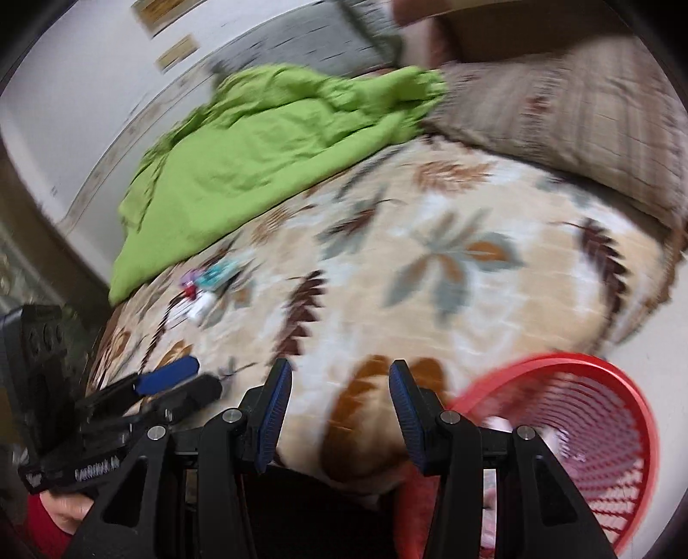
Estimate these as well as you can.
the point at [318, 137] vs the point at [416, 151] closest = point at [416, 151]
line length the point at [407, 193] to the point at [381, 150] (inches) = 10.9
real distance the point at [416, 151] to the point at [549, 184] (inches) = 11.1
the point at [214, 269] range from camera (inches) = 17.5
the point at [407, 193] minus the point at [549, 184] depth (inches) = 4.7
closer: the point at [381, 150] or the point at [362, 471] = point at [362, 471]
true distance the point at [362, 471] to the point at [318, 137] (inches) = 28.6
